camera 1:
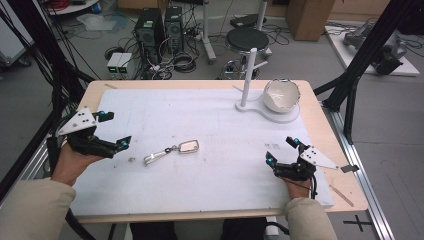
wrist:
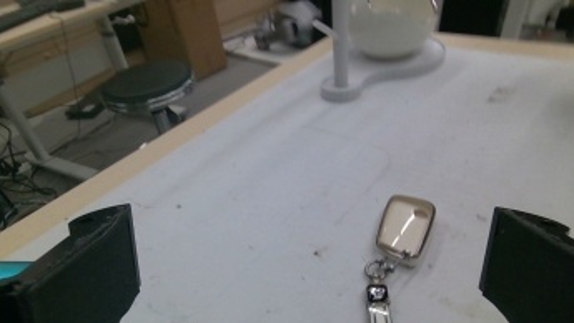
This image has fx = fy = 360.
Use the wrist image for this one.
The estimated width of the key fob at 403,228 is 4.0 cm.
